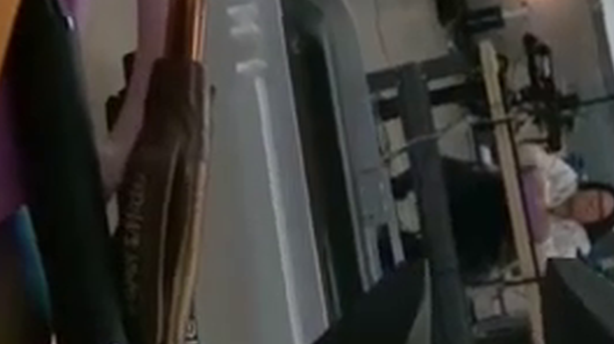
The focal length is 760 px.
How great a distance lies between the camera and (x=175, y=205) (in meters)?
0.14

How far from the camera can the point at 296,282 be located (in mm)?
177

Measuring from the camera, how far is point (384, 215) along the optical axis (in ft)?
1.04

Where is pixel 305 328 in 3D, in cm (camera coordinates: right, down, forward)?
(0.0, 3.6, 17.6)

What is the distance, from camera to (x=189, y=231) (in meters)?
0.14

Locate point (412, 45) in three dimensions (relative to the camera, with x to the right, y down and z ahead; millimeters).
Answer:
(580, -687, 4077)

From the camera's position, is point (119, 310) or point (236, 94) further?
point (236, 94)

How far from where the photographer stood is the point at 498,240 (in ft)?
8.75

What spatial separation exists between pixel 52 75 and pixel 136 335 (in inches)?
1.60

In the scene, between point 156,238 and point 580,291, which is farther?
point 156,238

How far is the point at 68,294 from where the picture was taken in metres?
0.11

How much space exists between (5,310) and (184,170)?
41 mm

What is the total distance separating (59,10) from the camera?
0.12 m

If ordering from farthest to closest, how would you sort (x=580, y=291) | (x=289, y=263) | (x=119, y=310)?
(x=289, y=263) > (x=119, y=310) > (x=580, y=291)

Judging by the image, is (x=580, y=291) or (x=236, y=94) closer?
(x=580, y=291)

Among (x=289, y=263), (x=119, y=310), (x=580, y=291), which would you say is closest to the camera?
(x=580, y=291)

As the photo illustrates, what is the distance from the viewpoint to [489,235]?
8.724 feet

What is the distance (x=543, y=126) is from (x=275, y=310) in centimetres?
294.1

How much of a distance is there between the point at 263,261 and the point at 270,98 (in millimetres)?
38

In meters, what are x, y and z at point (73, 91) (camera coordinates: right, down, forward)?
(-0.035, -0.012, 0.121)

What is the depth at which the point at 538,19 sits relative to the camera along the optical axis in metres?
4.21

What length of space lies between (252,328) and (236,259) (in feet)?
0.05

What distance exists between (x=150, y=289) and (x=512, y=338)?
9.159 ft
